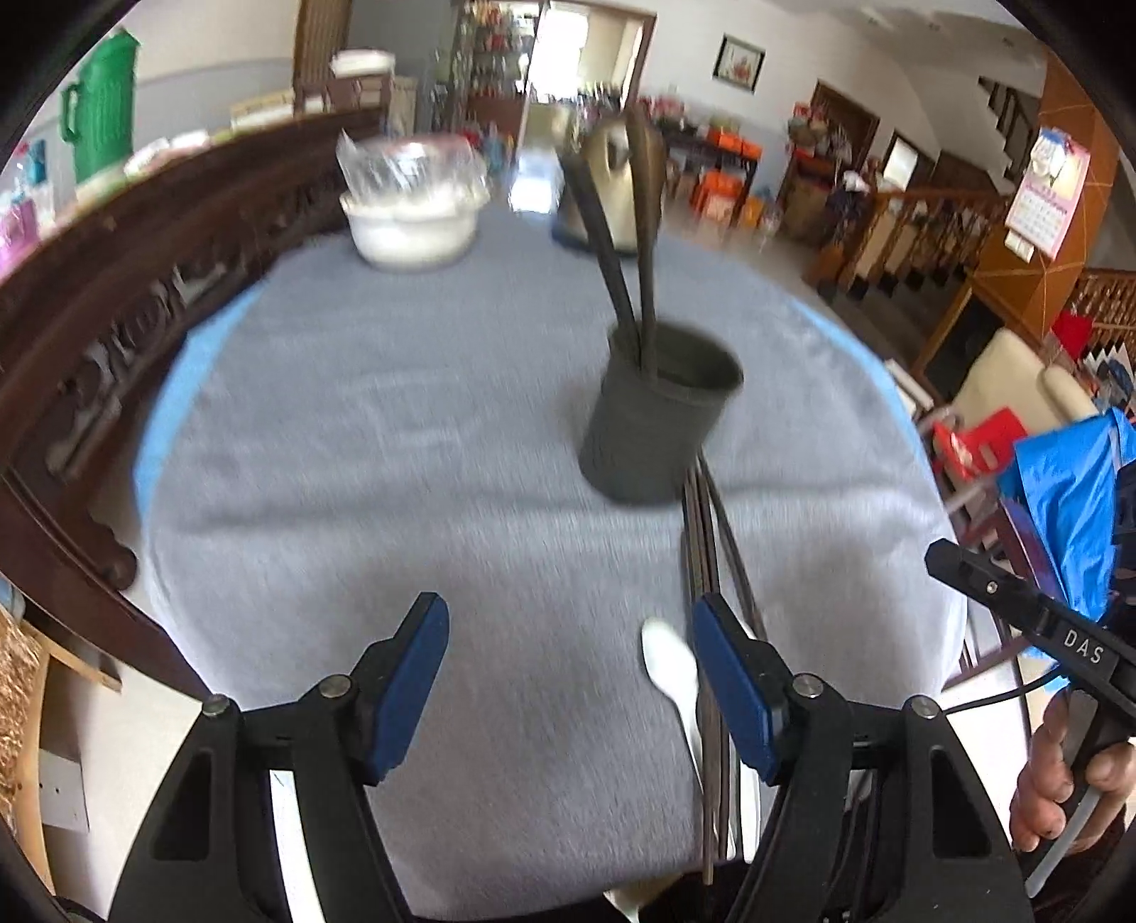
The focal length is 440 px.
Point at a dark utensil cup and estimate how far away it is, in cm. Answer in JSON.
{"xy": [648, 427], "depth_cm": 21.9}
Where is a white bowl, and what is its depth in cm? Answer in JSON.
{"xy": [392, 235], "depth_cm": 39.9}
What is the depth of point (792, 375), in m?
0.437
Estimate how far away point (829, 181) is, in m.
3.291
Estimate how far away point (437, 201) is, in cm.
38.3
